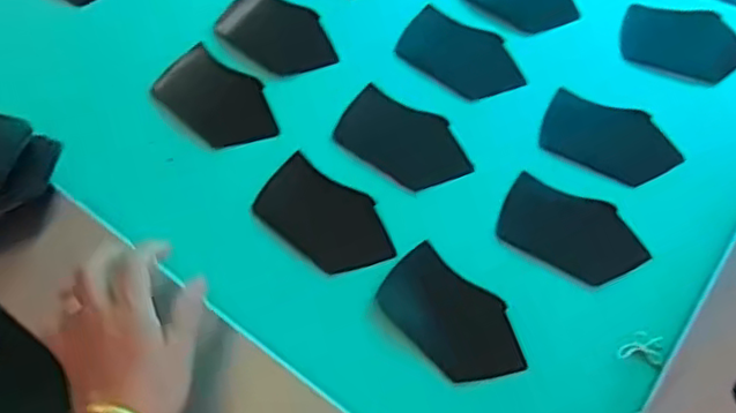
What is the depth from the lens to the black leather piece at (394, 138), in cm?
65.8
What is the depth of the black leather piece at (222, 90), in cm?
66.8
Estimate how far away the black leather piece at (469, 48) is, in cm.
69.9
